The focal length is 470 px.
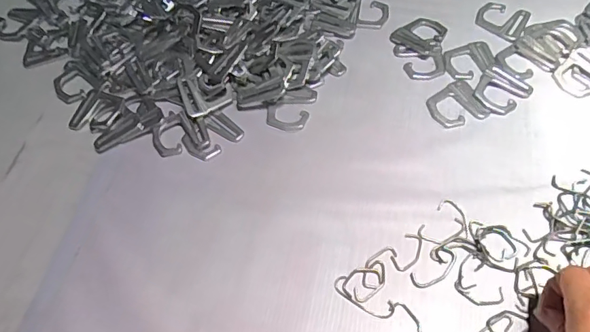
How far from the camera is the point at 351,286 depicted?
14.29 inches

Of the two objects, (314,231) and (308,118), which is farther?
(308,118)

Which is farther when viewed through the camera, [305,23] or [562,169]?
[305,23]

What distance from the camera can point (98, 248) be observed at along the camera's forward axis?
393 millimetres

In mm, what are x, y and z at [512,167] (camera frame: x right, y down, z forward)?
(191, 1, 410)

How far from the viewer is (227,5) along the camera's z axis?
522 millimetres

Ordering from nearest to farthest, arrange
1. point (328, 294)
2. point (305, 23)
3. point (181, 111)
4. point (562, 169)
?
1. point (328, 294)
2. point (562, 169)
3. point (181, 111)
4. point (305, 23)

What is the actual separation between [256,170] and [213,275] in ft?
0.34

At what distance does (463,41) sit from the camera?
490mm

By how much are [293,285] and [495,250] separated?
0.536ft

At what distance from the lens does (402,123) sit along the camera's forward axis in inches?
17.37

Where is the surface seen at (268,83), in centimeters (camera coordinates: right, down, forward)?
(-2.6, -8.1, 46.0)

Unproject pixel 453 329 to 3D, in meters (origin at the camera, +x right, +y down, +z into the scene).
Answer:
(0.117, 0.121, 0.344)

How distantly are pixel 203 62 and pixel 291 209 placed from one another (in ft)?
0.62

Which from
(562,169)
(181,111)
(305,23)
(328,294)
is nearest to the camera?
(328,294)

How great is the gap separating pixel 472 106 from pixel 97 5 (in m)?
0.44

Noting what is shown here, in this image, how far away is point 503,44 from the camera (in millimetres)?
484

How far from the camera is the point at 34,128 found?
468 mm

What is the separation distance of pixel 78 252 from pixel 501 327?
1.123 feet

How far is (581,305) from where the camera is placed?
0.28 meters

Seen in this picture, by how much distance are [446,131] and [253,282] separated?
22.3cm

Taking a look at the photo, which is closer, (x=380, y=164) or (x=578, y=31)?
(x=380, y=164)

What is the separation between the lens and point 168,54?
1.622 feet
